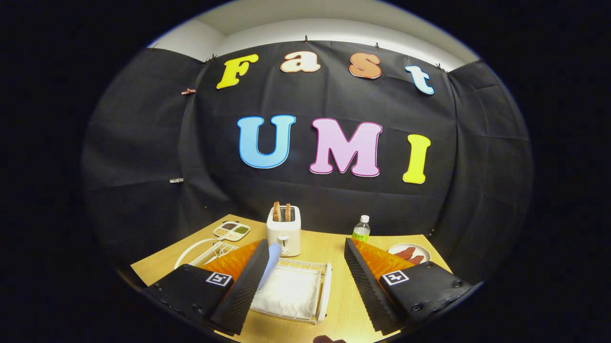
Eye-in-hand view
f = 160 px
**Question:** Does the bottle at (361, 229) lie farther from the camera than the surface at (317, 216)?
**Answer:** No

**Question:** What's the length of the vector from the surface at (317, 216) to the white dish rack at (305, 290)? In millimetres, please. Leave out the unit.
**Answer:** 469

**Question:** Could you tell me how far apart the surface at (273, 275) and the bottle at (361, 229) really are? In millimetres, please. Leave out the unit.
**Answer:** 345

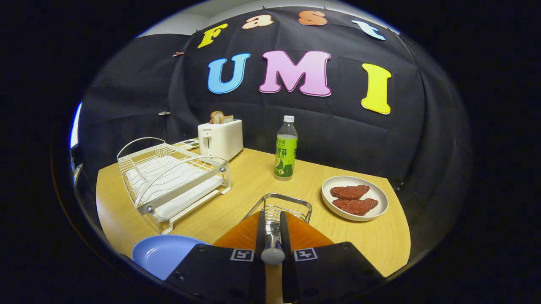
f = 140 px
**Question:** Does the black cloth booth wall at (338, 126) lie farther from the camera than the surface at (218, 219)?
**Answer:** Yes

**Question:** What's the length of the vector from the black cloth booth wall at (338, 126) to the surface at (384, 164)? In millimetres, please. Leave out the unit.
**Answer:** 345

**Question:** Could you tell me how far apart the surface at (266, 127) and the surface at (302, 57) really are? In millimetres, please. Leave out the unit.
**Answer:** 468

